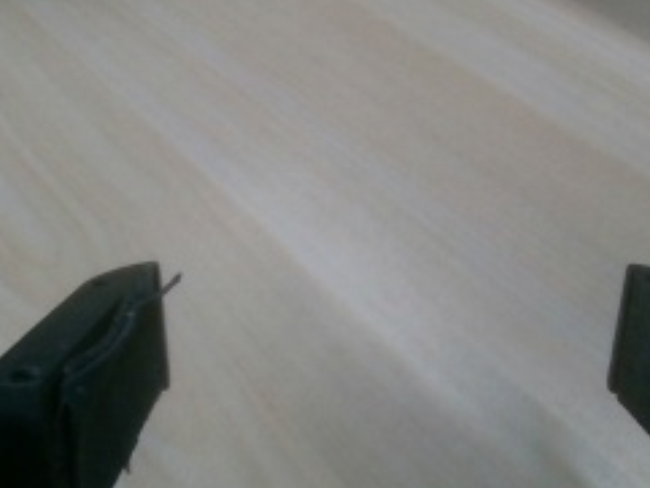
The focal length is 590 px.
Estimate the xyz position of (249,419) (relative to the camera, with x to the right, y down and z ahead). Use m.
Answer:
(-0.017, 0.040, 0.133)

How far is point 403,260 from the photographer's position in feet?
0.49

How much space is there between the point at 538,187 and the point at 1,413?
0.444 ft

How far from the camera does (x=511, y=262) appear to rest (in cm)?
14.5

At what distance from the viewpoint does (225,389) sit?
138mm

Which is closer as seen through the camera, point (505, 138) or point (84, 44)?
point (505, 138)

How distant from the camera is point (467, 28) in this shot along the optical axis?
0.19m

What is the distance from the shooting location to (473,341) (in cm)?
13.6

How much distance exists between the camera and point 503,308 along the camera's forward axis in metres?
0.14

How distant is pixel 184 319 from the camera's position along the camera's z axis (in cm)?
14.8

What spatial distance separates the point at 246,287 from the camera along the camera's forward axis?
0.15 m

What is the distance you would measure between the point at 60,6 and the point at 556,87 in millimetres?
177

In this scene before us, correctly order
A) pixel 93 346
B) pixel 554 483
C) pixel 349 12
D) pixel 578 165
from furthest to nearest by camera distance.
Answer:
pixel 349 12
pixel 578 165
pixel 554 483
pixel 93 346

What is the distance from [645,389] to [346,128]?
11.0cm

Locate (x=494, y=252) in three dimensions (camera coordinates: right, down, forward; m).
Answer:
(0.043, 0.002, 0.147)

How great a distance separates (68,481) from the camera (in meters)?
0.06

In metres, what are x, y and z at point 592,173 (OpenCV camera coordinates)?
(0.071, -0.019, 0.155)

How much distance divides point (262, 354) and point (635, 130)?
11.7cm

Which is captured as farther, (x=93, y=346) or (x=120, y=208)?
(x=120, y=208)

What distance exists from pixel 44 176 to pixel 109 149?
0.02 meters

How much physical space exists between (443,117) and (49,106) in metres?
0.13

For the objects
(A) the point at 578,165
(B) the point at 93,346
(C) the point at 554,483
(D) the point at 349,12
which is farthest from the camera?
(D) the point at 349,12
